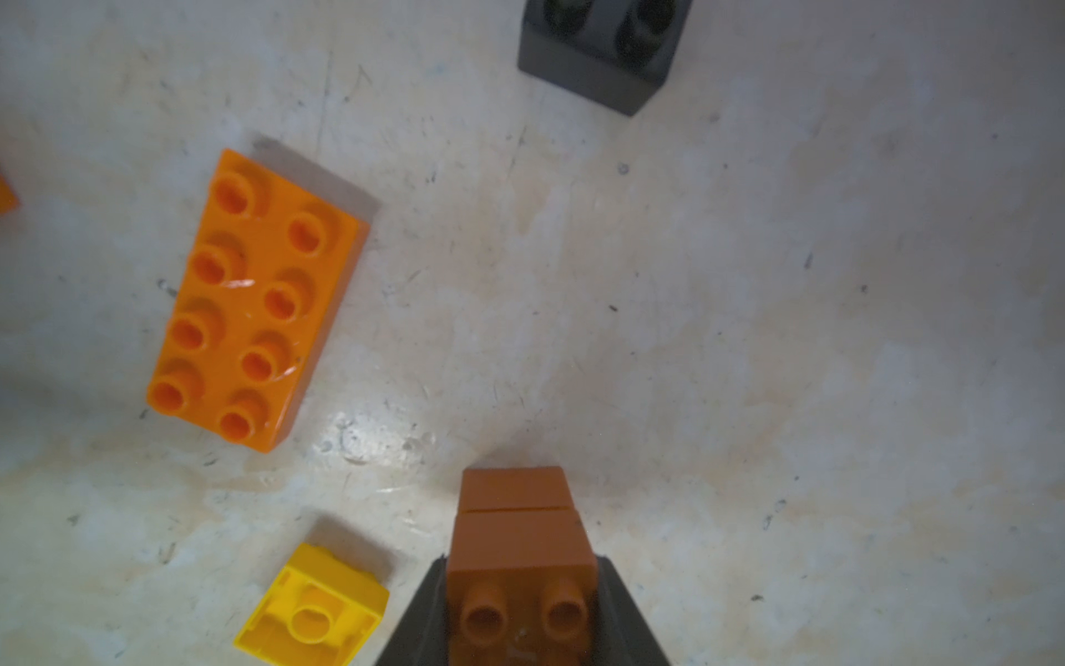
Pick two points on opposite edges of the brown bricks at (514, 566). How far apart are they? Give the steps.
True size ≈ 3.1 cm
Edge pixels: (447, 566), (597, 566)
Apparent size = 597 - 447 = 150 px
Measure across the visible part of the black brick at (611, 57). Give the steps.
True size ≈ 3.3 cm
Edge pixels: (517, 57), (673, 57)
Apparent size = 673 - 517 = 156 px
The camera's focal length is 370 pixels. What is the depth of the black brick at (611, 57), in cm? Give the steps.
Depth = focal length * true size / apparent size = 370 * 3.3 / 156 = 7.8 cm
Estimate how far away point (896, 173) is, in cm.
10.1
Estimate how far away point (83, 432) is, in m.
0.105
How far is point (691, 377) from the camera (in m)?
0.111
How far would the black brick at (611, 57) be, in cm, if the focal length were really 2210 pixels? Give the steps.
Depth = focal length * true size / apparent size = 2210 * 3.3 / 156 = 46.8 cm
